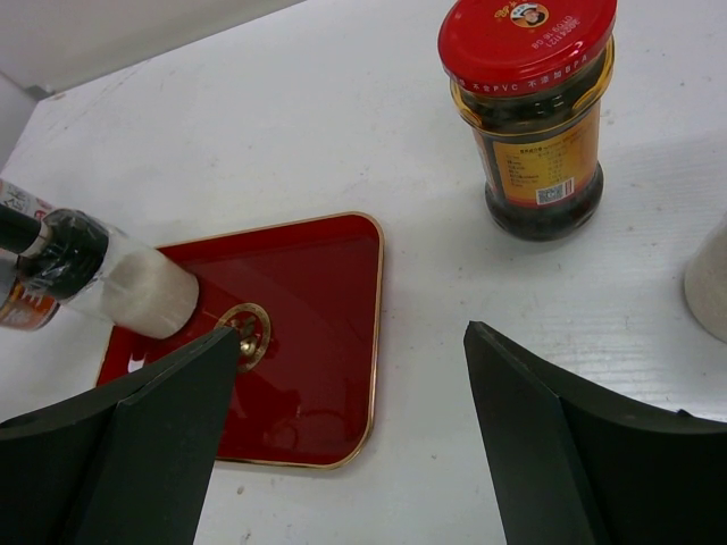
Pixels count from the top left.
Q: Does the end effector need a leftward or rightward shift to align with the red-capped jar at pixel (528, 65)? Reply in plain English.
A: My answer: right.
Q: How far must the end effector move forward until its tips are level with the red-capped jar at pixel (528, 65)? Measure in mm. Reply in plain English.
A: 79mm in the pointing direction.
